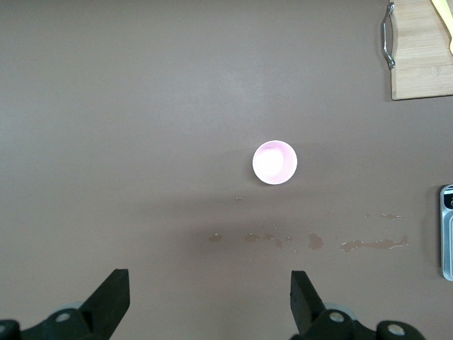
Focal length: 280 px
depth at the pink cup: 55 centimetres
jaw alignment to the pink cup: right by 10 centimetres, then up by 6 centimetres
